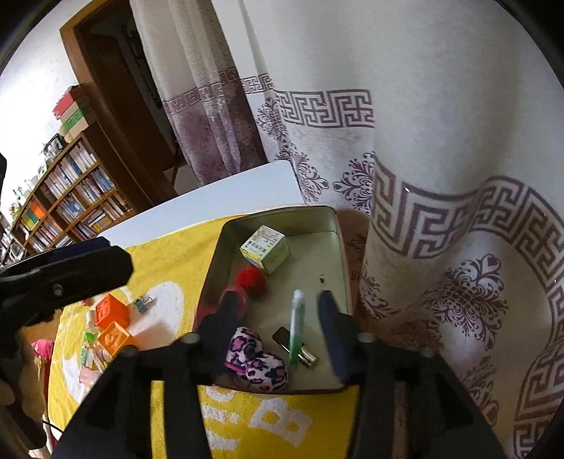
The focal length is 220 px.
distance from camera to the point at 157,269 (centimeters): 39.4
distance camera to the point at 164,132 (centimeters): 220.5
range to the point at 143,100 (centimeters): 164.9
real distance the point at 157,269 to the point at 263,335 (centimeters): 27.3
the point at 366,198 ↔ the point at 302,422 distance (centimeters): 30.7
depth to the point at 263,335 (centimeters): 25.9
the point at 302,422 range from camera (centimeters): 17.7
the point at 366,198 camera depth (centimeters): 30.0
